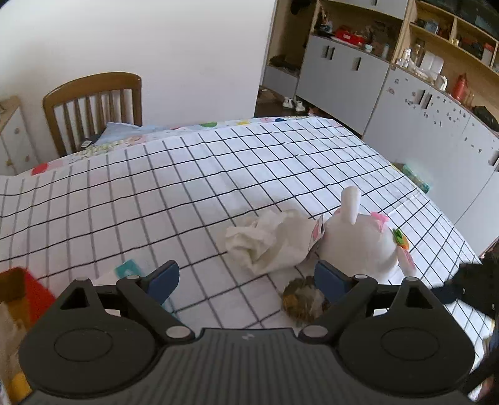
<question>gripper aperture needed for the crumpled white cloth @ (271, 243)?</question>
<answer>11.3 centimetres</answer>
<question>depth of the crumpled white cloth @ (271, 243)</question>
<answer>I'd say 25.7 centimetres.</answer>
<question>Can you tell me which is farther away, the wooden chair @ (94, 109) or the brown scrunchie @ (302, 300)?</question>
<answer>The wooden chair is farther.</answer>
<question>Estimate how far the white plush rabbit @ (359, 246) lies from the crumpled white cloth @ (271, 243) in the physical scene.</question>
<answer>I'd say 9.7 centimetres.</answer>
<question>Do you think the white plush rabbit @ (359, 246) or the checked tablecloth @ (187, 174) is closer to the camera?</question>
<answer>It looks like the white plush rabbit is nearer.</answer>
